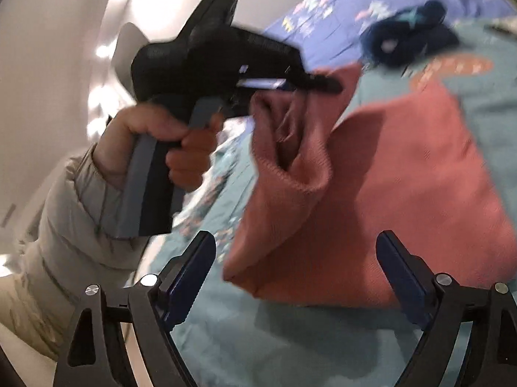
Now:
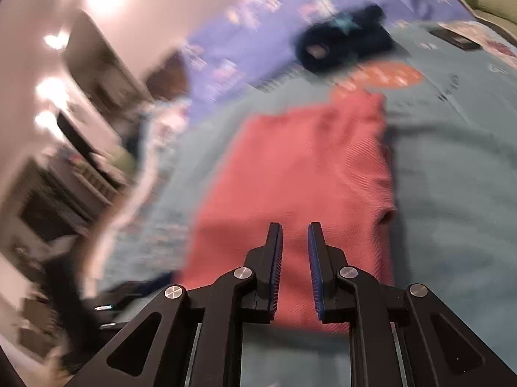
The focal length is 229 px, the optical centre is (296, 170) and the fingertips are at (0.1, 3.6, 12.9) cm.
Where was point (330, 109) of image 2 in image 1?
[410, 97]
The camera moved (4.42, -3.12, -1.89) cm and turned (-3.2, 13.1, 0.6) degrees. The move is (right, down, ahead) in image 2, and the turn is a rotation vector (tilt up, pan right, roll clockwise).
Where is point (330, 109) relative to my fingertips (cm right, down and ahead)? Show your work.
Same point in image 1: (410, 97)
Lens distortion: too large to triangulate
Depth by eye ≈ 26.2 cm
Right of the camera ≈ 4.0 cm
Down from the camera ≈ -7.2 cm
From the fingertips = (right, down, depth) − fingertips = (4.0, -7.2, 26.2) − (0.1, 3.6, 12.9) = (3.9, -10.8, 13.3) cm
Would closing now pinch that exact spot? no
